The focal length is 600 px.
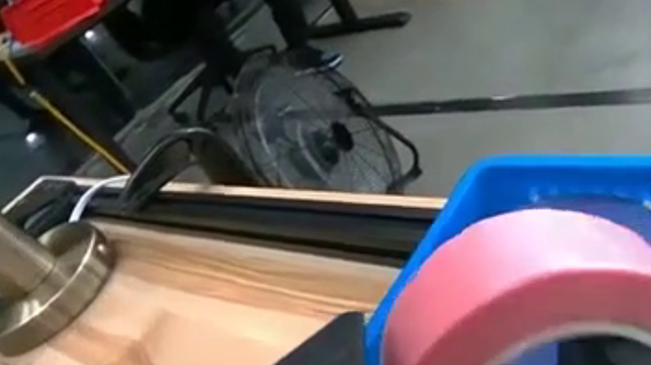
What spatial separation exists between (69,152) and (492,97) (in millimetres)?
2503

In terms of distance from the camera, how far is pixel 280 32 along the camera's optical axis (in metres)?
3.166

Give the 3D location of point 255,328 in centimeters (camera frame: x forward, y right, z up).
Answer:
(28.3, -3.2, -6.9)

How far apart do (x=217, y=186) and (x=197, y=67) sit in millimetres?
3152

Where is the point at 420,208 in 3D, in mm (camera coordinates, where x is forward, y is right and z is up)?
(266, 43, -12)

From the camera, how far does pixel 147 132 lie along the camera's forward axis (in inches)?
127.82

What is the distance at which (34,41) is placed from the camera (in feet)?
6.748

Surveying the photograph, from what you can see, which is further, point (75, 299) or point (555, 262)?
point (75, 299)

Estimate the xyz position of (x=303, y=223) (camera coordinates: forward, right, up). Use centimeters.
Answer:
(31.7, -1.0, -2.2)

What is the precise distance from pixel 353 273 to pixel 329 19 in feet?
10.748

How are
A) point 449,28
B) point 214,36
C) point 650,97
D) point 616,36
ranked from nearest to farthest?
point 650,97 < point 616,36 < point 449,28 < point 214,36

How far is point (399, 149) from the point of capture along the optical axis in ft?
6.052

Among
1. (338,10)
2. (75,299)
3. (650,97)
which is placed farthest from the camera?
(338,10)

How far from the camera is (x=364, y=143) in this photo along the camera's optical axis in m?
1.724

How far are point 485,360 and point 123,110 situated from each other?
11.269 ft

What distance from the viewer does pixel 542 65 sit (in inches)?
81.97

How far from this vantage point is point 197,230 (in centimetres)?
38.6

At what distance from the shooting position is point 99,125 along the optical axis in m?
2.297

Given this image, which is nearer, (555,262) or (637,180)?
(555,262)

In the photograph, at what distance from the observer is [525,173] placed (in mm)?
178

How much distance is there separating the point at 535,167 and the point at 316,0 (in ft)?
11.831

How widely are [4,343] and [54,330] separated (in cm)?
3.1

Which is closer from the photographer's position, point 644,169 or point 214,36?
point 644,169
